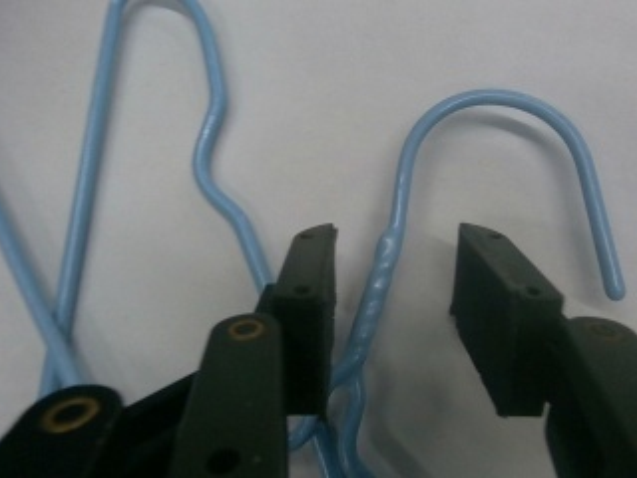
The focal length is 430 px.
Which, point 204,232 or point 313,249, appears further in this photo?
point 204,232

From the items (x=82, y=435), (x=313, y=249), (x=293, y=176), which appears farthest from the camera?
(x=293, y=176)

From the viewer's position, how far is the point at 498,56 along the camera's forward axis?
12.0 centimetres

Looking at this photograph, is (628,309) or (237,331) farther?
(628,309)

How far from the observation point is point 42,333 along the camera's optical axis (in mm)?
124

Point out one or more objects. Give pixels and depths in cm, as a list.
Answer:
- hook (504, 98): 11.3 cm

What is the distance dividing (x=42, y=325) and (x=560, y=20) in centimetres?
16.9

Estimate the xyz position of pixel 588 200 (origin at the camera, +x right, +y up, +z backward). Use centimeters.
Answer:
(7.0, 1.0, -10.5)

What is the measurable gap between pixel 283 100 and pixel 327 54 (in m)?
0.02

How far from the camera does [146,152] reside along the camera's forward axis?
133 mm

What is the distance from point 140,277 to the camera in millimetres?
124

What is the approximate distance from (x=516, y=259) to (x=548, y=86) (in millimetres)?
68

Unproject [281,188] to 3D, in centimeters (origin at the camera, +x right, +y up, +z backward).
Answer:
(-1.0, 1.4, -12.3)

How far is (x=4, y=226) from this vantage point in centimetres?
13.5

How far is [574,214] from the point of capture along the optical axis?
10.6cm

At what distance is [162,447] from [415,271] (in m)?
0.07

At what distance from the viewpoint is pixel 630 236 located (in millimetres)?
103

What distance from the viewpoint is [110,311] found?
0.12 meters
